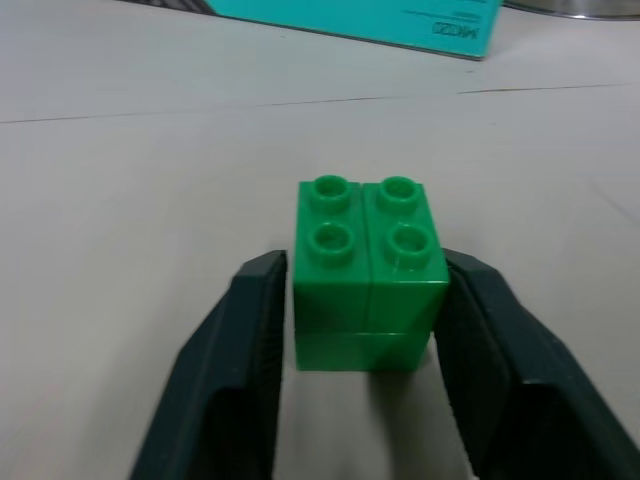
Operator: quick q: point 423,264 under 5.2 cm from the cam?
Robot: No
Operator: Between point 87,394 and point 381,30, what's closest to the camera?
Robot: Point 87,394
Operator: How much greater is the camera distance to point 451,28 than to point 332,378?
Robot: Around 12.9 cm
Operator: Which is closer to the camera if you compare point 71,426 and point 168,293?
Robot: Point 71,426
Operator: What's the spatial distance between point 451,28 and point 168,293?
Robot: Around 21.2 cm
